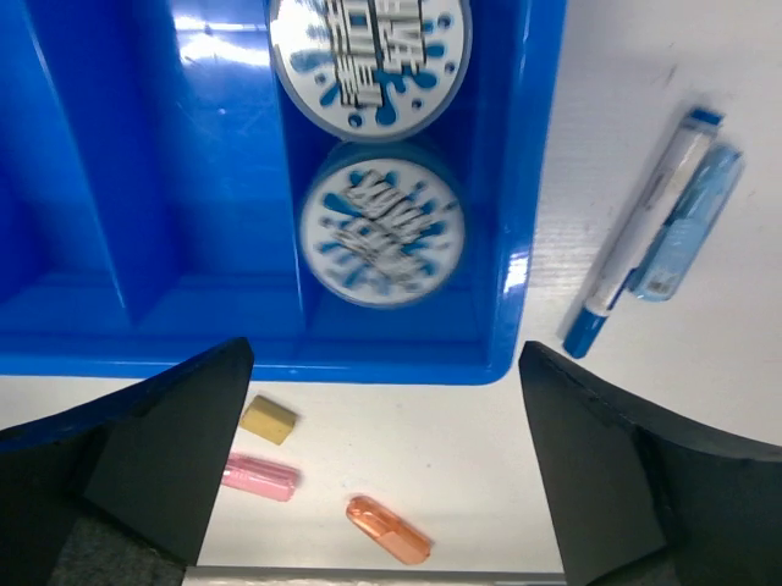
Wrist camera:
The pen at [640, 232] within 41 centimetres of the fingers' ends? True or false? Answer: True
